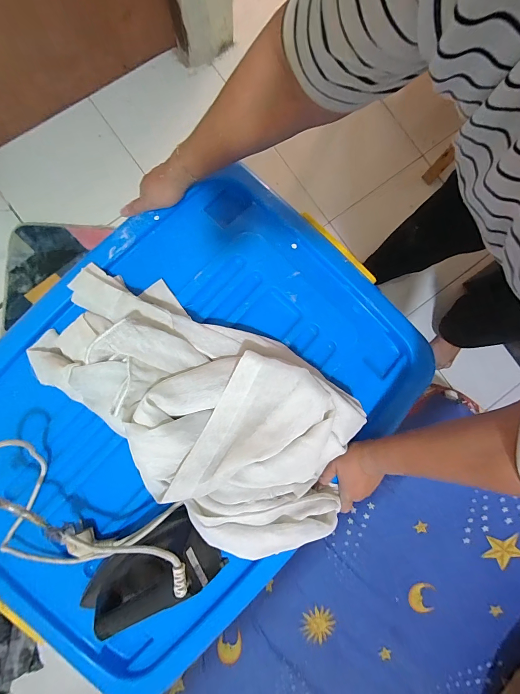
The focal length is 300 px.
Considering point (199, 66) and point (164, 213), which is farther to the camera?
point (199, 66)

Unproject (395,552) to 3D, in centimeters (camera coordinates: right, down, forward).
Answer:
(29.3, 44.5, 65.3)

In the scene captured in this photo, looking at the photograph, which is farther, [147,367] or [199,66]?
[199,66]

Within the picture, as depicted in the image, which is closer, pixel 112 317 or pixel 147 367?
pixel 147 367

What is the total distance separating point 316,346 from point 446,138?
36.65 inches

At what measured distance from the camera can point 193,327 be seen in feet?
1.406

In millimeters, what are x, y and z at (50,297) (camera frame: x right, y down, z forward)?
(-323, -77, 467)

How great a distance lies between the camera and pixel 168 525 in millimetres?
433

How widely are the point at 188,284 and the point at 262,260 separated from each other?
4.99 inches

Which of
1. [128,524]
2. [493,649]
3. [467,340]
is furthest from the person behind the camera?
[467,340]

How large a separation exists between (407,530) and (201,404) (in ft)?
1.831

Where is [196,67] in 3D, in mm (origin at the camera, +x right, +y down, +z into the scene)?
(-200, -874, 947)

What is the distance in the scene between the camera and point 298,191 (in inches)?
37.25

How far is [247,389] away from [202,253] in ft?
0.796

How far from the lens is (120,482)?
461 millimetres

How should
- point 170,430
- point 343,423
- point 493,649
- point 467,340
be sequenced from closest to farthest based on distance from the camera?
point 170,430 → point 343,423 → point 493,649 → point 467,340

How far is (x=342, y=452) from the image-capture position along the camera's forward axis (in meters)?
0.436

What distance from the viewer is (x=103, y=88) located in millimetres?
935

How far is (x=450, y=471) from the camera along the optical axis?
351 mm

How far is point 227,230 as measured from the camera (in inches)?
19.67

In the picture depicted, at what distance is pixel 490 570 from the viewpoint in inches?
26.08

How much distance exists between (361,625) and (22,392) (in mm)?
814

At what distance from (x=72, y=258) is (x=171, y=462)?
2.555 feet
